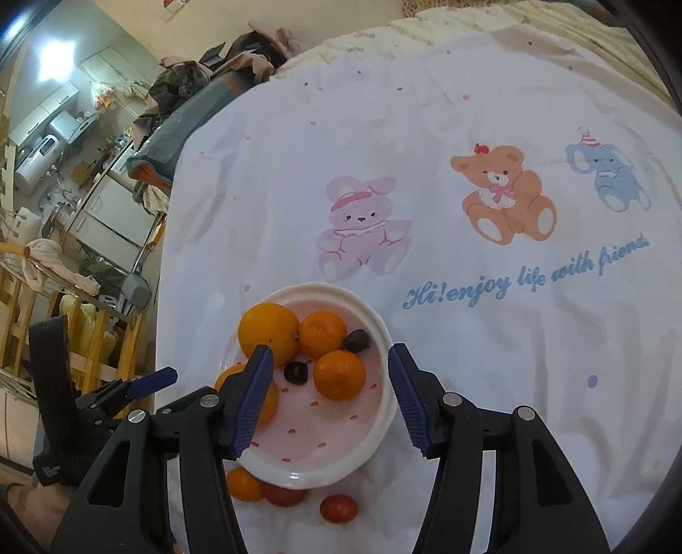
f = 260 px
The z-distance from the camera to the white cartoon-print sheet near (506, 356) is 16.2 cm.
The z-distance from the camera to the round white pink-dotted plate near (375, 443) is 16.6 cm.
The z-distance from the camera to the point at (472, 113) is 27.1 cm.
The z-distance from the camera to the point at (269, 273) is 31.4 cm.
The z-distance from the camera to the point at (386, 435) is 18.1 cm.
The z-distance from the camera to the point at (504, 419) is 6.6 cm.
